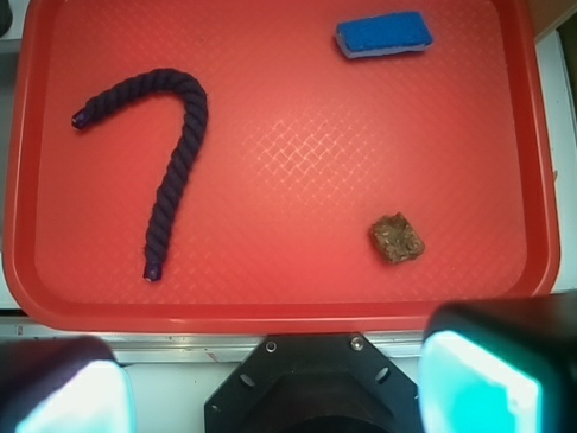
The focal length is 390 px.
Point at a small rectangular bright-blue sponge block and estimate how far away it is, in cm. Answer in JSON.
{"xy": [392, 33], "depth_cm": 30.0}
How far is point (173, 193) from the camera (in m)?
0.284
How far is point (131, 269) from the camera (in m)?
0.284
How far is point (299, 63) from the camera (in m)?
0.306
